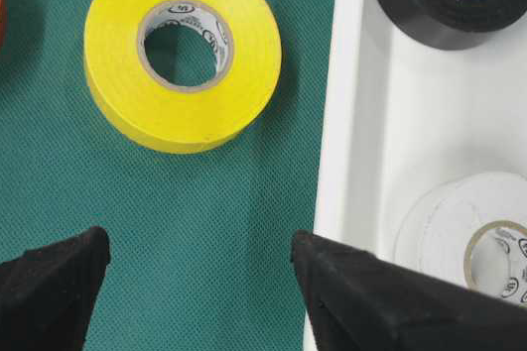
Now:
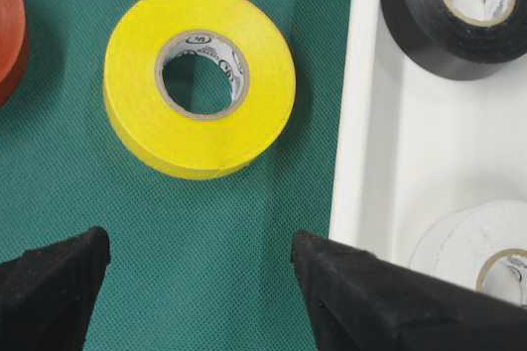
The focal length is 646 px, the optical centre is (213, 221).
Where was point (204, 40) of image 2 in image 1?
[187, 9]
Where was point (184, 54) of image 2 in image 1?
[166, 24]
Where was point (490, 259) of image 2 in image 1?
[478, 232]
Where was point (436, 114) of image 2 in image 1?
[424, 84]
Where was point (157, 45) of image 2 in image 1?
[138, 14]
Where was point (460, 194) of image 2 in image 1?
[448, 166]
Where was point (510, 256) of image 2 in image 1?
[498, 228]
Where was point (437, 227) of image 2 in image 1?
[425, 200]
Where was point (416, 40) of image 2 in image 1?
[404, 8]
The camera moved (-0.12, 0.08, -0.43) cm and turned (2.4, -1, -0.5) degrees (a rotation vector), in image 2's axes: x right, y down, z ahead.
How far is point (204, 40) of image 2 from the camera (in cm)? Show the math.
Same point in image 1: (187, 9)
Lens distortion: small
With the camera's turn undone = (187, 9) rotated by (-2.4, 1, 0.5) degrees = (200, 39)
Parallax in x = 200 - 204 = -4 px, too small to triangulate
Depth ≈ 25.4 cm
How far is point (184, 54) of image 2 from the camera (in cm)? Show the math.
Same point in image 1: (166, 24)
Lens distortion: small
With the camera's turn undone = (166, 24) rotated by (-2.4, 1, 0.5) degrees = (179, 53)
Parallax in x = 179 - 184 = -5 px, too small to triangulate
Depth ≈ 26.4 cm
